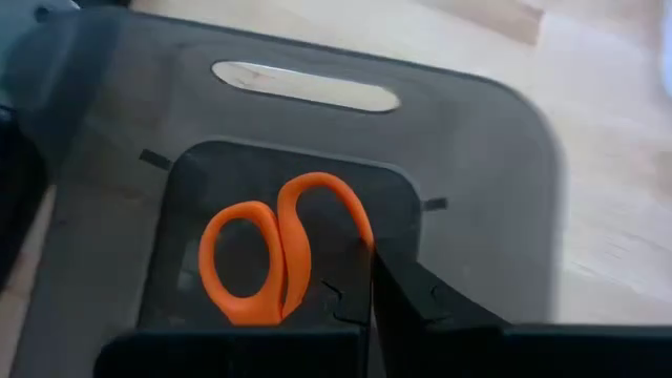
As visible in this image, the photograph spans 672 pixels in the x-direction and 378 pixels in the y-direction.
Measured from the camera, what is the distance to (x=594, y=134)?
0.561 ft

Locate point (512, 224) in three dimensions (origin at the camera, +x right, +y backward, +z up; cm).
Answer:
(8.3, -16.2, -1.5)

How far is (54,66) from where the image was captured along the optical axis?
0.15 meters

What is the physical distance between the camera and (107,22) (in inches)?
6.26

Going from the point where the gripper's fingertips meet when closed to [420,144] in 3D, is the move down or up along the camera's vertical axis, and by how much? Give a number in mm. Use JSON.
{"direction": "up", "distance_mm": 42}

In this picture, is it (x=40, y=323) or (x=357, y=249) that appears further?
(x=40, y=323)

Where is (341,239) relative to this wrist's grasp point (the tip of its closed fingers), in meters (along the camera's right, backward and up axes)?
(-0.009, -0.043, -0.002)

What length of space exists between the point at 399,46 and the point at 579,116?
9.8 centimetres

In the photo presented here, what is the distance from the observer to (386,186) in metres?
0.16

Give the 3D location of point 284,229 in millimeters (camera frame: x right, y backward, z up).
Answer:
(-19, -121, -13)

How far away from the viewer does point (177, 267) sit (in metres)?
0.15

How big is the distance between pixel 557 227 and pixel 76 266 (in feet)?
0.73

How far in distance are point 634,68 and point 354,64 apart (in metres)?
0.15

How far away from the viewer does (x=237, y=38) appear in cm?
16.4

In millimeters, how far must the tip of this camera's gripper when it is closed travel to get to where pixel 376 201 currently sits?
52

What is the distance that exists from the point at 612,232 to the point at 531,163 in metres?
0.05

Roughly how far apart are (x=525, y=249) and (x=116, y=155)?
0.20m

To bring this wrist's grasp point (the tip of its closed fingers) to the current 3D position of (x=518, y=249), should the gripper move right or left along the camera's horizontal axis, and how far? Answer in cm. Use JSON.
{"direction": "right", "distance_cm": 7.5}

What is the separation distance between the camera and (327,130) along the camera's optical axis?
6.38 inches

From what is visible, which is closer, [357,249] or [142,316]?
[357,249]

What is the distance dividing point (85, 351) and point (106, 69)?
0.13 m

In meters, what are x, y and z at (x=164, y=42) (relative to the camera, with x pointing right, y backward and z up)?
(-0.083, -0.161, 0.072)

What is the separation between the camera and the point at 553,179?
0.547ft

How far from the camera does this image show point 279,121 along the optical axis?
0.528ft
